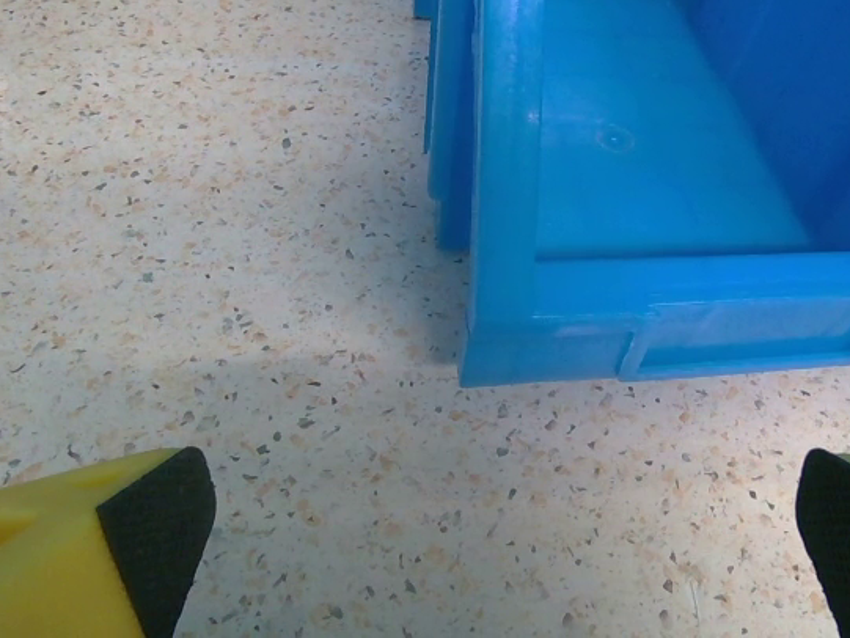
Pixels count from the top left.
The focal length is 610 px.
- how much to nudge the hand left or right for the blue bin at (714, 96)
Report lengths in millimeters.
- Maybe 92 millimeters to the right.
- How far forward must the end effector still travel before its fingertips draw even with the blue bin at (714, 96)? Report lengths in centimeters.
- Roughly 21.0 centimeters ahead of the tips.
